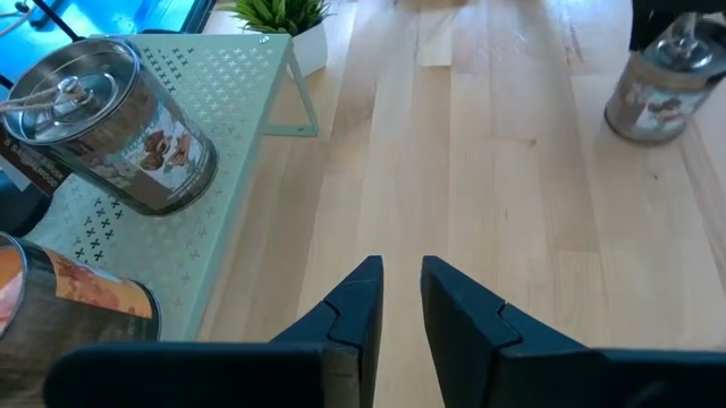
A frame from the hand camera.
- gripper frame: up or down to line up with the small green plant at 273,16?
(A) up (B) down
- A
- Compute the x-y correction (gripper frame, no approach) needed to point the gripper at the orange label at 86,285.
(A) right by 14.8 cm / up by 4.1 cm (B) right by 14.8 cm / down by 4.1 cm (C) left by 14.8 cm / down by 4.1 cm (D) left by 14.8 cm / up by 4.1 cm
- C
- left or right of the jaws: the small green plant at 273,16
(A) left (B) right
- A
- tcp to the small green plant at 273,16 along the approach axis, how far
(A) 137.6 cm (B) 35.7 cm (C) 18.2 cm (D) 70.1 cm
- B
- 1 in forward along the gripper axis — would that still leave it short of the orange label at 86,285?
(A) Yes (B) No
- A
